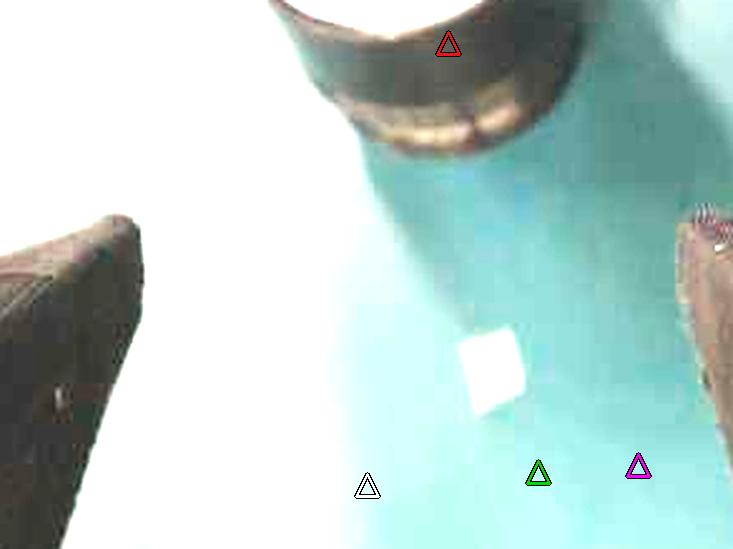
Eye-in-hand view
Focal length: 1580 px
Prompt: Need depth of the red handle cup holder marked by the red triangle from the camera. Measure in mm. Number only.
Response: 331

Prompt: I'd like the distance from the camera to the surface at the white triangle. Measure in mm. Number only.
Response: 352

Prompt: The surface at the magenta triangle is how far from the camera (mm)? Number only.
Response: 338

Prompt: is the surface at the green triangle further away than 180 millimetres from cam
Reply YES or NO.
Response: YES

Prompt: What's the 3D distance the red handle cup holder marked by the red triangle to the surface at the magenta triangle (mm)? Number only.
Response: 99

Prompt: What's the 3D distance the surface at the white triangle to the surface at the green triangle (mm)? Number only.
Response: 38

